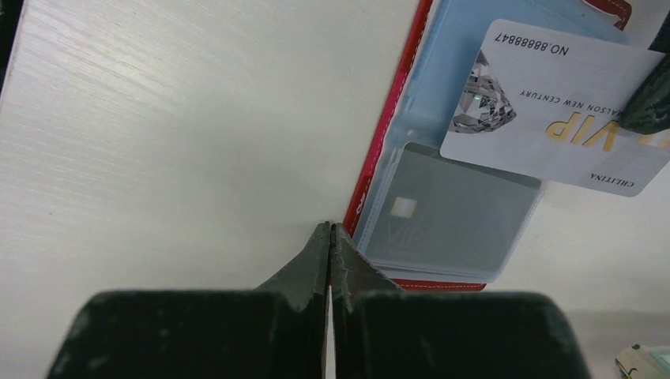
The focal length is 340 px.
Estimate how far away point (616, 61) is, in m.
0.114
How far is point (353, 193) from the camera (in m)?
0.152
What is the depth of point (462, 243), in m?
0.171
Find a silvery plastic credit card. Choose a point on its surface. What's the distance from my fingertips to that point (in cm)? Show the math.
Where the fingertips would meet: at (329, 229), depth ≈ 15.0 cm
Silvery plastic credit card: at (555, 80), depth ≈ 12.1 cm
Ahead = object depth - fingertip depth = 12.1 - 15.0 = -2.9 cm
Right of the fingertips ≈ 8.1 cm
Down from the fingertips ≈ -5.6 cm
Total distance = √(ahead² + right² + down²) = √((-2.9)² + 8.1² + (-5.6)²) = 10.3 cm
